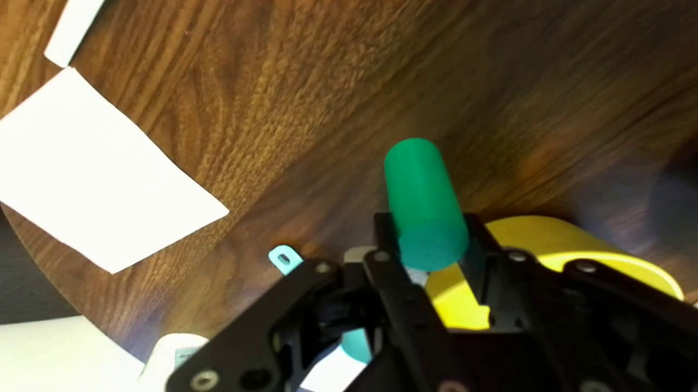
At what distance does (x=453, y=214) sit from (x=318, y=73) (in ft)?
0.366

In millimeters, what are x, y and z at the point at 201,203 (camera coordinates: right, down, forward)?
(-102, 4, 273)

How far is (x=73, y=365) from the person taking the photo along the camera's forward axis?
1.119m

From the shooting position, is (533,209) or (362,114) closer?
(362,114)

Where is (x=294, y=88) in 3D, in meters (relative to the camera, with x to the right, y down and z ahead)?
(-0.032, -0.060, 0.220)

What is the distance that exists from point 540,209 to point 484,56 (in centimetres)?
12.5

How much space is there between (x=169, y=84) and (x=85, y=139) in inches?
2.72

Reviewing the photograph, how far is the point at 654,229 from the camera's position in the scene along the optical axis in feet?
0.961

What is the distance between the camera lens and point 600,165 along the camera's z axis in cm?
25.5

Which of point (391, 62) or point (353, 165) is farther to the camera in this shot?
point (353, 165)

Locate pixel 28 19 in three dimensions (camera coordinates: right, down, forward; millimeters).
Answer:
(-158, -87, 196)

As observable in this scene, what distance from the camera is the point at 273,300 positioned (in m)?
0.104

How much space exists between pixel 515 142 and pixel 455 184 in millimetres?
45

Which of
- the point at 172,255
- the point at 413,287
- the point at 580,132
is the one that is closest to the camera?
the point at 413,287

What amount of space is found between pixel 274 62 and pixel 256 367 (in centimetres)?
16.7

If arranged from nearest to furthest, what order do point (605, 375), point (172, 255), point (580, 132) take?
point (605, 375) → point (580, 132) → point (172, 255)

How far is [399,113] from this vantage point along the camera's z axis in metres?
0.231

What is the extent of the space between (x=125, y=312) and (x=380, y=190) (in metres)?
0.259

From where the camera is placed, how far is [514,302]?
10.5 cm

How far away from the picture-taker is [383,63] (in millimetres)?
212

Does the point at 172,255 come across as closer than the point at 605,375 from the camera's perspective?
No

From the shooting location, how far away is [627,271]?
0.231 meters

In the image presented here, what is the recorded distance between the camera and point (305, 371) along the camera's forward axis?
110 mm
